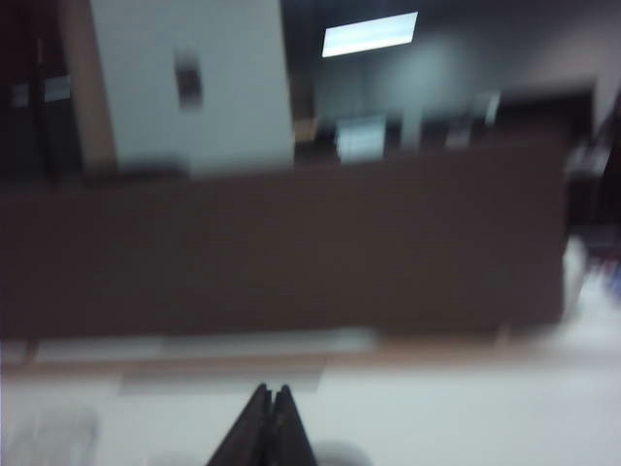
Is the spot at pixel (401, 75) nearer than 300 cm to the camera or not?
No
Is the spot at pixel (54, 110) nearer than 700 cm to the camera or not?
Yes
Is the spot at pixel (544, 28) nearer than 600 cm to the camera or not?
Yes
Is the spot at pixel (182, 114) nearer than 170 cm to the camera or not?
No
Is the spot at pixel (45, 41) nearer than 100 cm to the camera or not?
No
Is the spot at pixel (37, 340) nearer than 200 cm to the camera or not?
Yes
